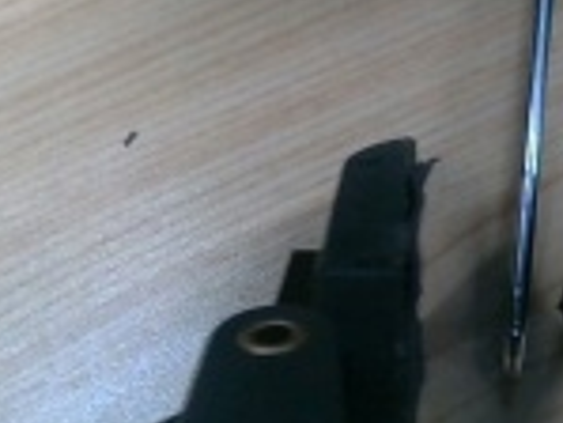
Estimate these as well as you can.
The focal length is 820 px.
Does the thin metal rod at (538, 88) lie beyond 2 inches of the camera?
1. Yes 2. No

1

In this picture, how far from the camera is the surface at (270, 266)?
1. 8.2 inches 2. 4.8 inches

2

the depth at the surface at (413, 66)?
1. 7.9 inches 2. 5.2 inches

2

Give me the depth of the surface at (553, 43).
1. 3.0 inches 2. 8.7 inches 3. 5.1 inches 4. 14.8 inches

3

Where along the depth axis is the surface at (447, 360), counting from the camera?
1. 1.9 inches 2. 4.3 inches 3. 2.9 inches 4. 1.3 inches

2

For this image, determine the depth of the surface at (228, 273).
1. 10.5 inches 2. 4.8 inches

2

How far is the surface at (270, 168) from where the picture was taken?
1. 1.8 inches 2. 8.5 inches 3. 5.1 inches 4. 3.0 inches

3

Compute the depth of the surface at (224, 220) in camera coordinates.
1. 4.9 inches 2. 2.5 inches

1

